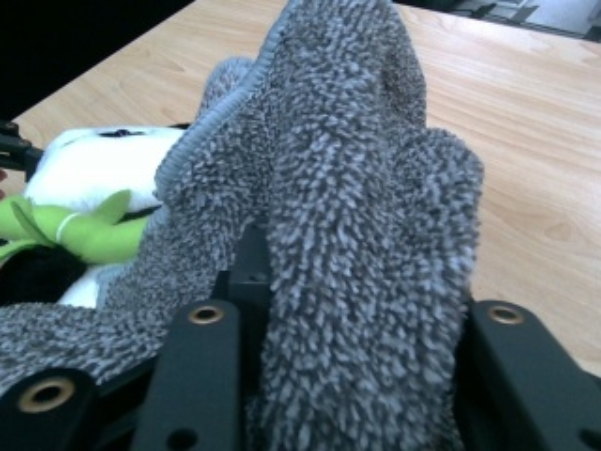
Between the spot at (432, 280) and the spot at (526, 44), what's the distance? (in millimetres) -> 360
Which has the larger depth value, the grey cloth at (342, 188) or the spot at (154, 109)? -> spot at (154, 109)
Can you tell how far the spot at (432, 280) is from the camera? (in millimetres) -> 73
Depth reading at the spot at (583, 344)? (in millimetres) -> 199
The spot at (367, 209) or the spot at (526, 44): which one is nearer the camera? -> spot at (367, 209)
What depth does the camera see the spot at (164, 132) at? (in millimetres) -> 221
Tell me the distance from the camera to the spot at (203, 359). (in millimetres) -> 61
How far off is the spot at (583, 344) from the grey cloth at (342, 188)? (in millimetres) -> 189
